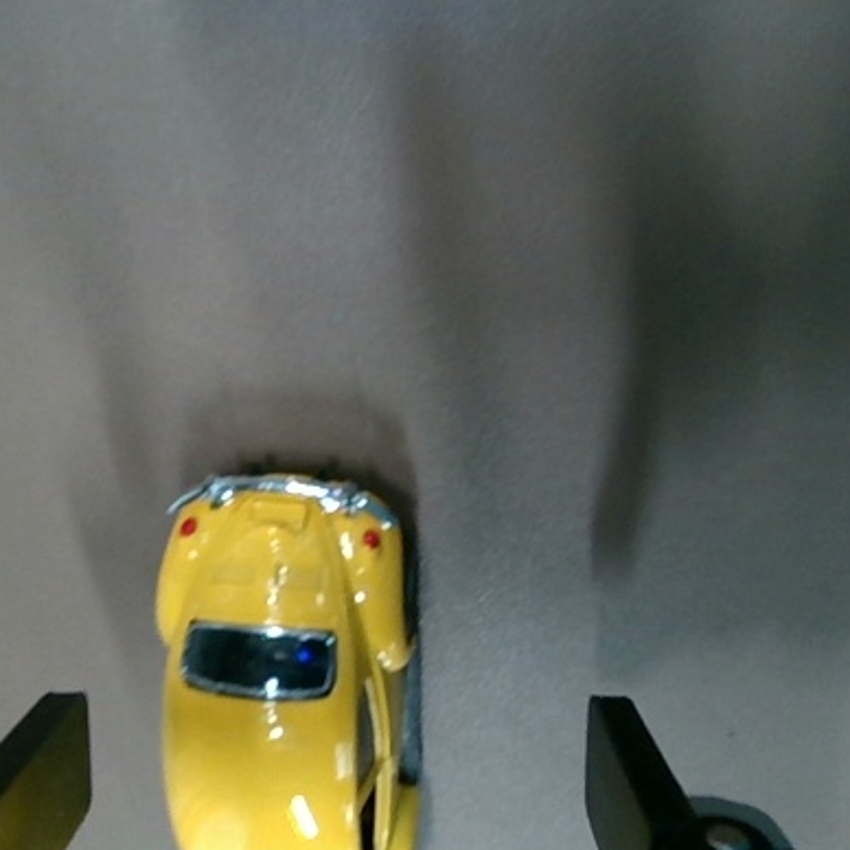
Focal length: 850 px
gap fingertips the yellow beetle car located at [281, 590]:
3.4 cm
